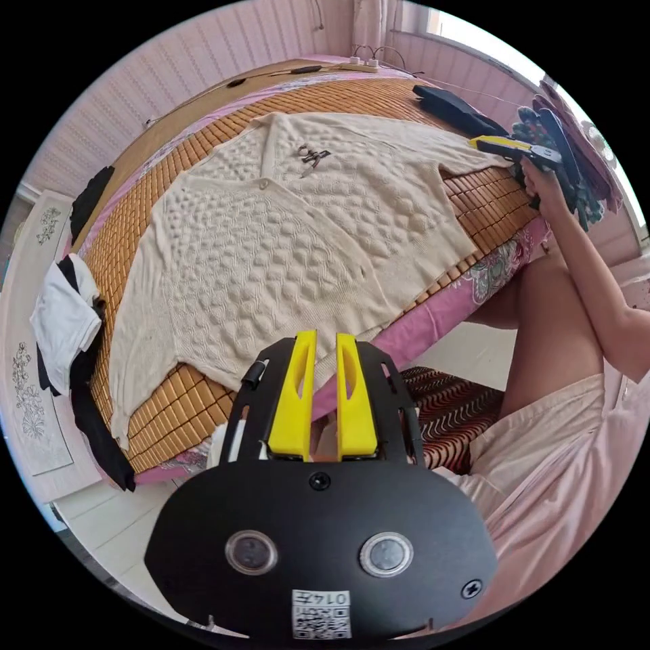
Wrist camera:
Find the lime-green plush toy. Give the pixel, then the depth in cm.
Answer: not in this picture
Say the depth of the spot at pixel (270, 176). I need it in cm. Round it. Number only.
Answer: 25
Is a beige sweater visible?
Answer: yes
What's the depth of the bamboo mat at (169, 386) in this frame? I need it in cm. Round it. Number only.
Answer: 24
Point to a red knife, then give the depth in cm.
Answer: not in frame
